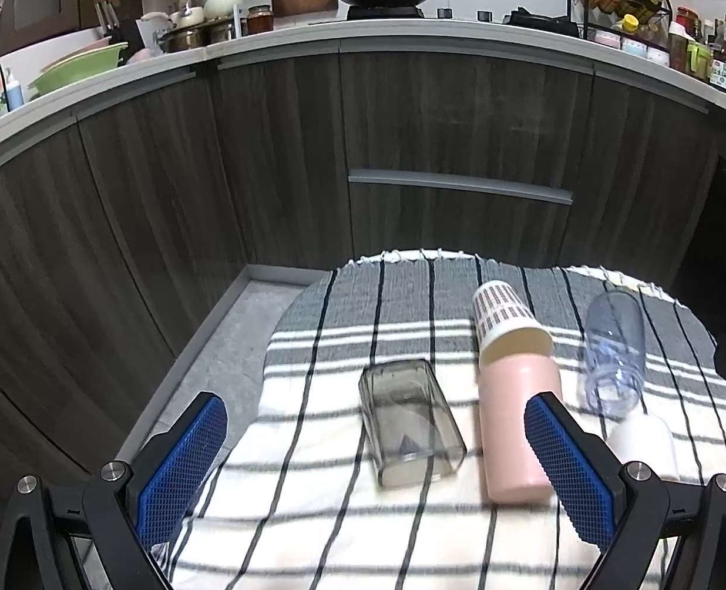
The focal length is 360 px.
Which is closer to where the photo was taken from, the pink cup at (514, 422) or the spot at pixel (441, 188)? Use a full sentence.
Between the pink cup at (514, 422) and the spot at pixel (441, 188), the one more in the foreground is the pink cup at (514, 422).
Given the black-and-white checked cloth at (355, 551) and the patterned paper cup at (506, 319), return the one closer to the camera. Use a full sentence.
In this photo, of the black-and-white checked cloth at (355, 551) and the patterned paper cup at (506, 319), the one closer to the camera is the black-and-white checked cloth.
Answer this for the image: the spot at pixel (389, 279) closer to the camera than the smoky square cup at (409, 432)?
no
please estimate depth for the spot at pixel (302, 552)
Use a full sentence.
The z-distance from the camera to the spot at pixel (302, 552) is 8.6 inches.
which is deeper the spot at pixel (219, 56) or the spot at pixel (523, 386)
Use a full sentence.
Of the two, the spot at pixel (219, 56) and the spot at pixel (523, 386), the farther is the spot at pixel (219, 56).
